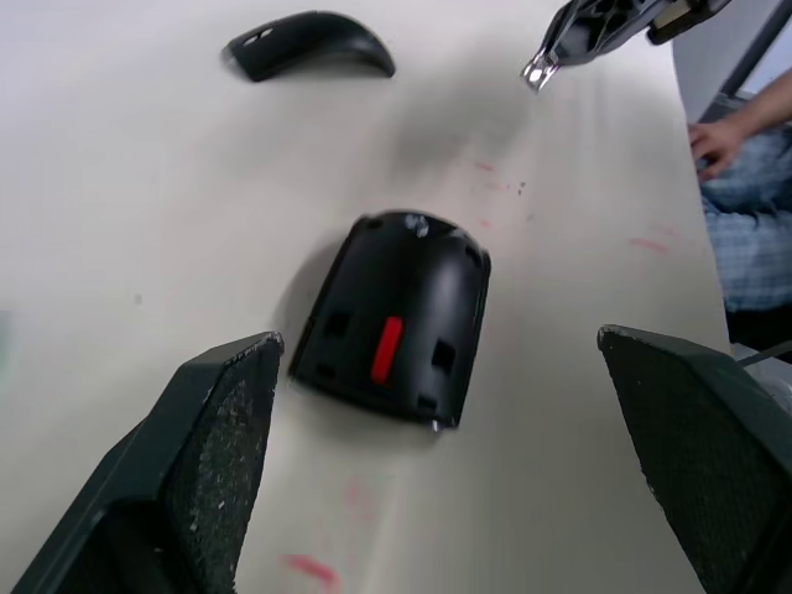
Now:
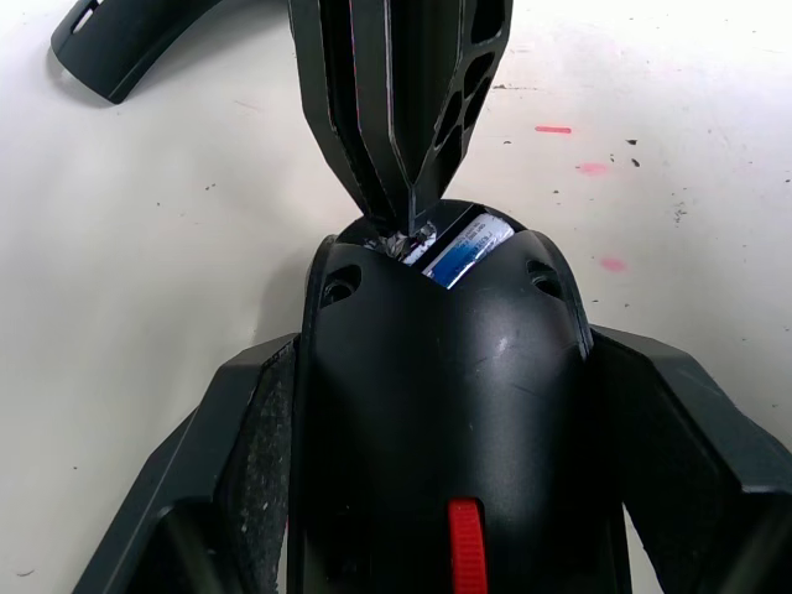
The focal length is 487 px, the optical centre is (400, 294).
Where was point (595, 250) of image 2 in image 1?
[479, 227]
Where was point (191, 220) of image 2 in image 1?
[271, 148]
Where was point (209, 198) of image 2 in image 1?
[285, 143]
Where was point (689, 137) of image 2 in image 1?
[556, 201]
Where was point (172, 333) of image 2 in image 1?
[245, 188]
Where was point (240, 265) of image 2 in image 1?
[291, 173]
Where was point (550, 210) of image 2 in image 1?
[463, 205]
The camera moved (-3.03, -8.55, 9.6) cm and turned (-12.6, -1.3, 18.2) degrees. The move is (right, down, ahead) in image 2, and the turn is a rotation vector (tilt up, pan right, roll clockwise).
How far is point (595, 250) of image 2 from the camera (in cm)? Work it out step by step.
In image 1: (479, 227)
Lens distortion: small
Without the rotation = (479, 227) rotated by (12.6, 1.3, -18.2) degrees = (451, 89)
Parallax in y = 89 - 250 = -161 px
Pixels from centre = 89 - 294 = -205 px
Depth = (focal length * move down - pixels from centre * move ahead) / parallax = (487 * (-8.55) - (-205) * 9.6) / (-161) = (-4163.85 - (-1968)) / (-161) = -2195.85 / (-161) = 13.6 cm
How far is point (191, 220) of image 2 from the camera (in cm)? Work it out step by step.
In image 1: (271, 148)
Lens distortion: small
Without the rotation = (271, 148) rotated by (12.6, 1.3, -18.2) degrees = (212, 76)
Parallax in y = 76 - 220 = -144 px
Pixels from centre = 76 - 294 = -218 px
Depth = (focal length * move down - pixels from centre * move ahead) / parallax = (487 * (-8.55) - (-218) * 9.6) / (-144) = (-4163.85 - (-2092.8)) / (-144) = -2071.05 / (-144) = 14.4 cm
